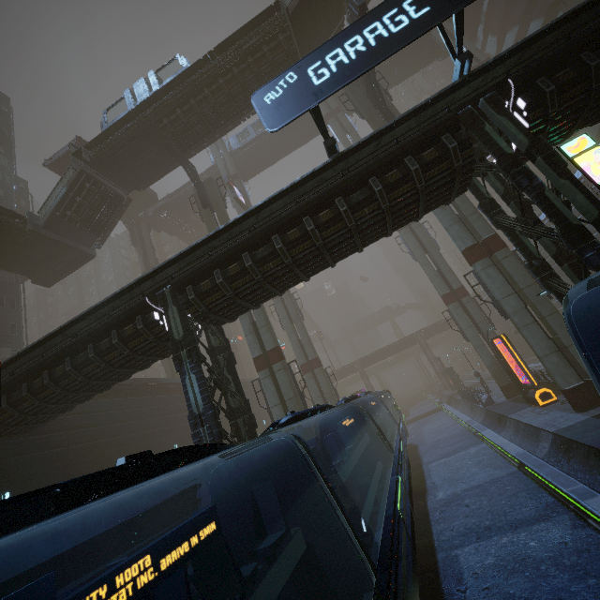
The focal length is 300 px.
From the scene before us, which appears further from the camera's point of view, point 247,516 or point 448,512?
point 448,512

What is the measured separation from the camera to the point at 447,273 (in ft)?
94.0

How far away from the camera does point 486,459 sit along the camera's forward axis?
58.0ft

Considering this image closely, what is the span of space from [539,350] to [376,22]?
54.9 feet

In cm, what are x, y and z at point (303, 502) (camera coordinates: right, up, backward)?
(6, -361, -537)

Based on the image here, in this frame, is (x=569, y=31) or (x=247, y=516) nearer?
(x=247, y=516)

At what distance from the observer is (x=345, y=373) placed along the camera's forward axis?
6322cm

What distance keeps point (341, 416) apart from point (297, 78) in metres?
13.0

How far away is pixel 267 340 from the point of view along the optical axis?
70.3 ft

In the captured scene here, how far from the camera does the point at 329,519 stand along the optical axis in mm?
5164

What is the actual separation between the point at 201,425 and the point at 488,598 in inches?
382

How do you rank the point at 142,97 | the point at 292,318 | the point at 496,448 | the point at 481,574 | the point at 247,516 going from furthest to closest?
1. the point at 292,318
2. the point at 142,97
3. the point at 496,448
4. the point at 481,574
5. the point at 247,516

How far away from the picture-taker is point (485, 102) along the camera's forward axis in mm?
10336

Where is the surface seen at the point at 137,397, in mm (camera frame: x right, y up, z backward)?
(-13665, -8152, -25203)

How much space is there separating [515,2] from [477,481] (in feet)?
171

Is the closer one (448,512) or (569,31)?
(569,31)

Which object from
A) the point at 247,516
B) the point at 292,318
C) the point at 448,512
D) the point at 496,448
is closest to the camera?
the point at 247,516

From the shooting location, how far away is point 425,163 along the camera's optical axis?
10195 millimetres

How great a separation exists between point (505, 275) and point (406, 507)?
14.2m

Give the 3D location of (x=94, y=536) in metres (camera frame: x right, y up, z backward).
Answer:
(-11.86, -13.65, -17.30)

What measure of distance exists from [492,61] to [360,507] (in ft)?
44.5

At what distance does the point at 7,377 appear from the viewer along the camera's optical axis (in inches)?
566

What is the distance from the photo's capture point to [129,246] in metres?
72.2
